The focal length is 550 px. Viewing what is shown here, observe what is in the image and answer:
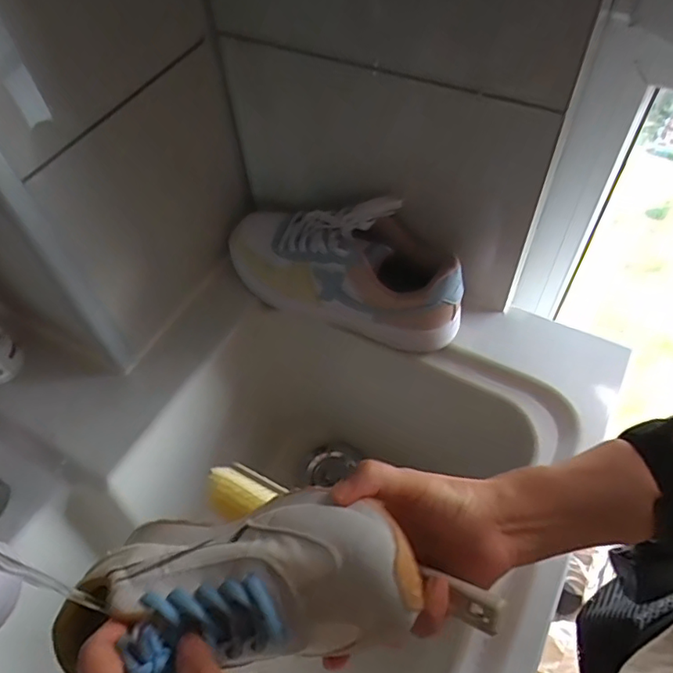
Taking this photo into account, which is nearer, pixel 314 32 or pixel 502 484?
pixel 502 484

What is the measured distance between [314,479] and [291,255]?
0.288 m

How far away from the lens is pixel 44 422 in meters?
0.492

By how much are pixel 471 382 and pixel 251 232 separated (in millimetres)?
261

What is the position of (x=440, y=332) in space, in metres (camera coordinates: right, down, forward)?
(0.095, -0.003, 0.499)

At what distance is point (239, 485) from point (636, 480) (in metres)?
0.261

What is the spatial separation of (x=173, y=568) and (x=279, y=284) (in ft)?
0.943

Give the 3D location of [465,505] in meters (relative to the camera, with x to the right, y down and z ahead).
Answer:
(0.077, 0.101, 0.330)

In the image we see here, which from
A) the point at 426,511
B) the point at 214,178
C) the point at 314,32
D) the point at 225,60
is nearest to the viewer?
the point at 426,511

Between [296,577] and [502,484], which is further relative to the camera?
[502,484]

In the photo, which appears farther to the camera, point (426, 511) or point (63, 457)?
point (63, 457)

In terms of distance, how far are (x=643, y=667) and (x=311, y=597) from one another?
0.196 metres

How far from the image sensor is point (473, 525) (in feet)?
1.080

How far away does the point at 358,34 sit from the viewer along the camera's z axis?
0.392m

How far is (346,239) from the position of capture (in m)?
0.496

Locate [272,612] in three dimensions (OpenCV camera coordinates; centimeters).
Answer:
(-3.5, 15.0, 29.8)

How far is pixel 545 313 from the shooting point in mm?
993

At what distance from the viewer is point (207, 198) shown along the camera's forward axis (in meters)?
0.542

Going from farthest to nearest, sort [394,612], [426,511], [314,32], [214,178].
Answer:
[214,178] → [314,32] → [426,511] → [394,612]

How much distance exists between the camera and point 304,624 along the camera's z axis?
298 millimetres

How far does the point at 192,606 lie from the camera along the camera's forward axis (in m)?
0.301

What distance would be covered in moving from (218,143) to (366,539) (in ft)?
1.289

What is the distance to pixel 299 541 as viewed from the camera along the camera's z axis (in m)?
0.300
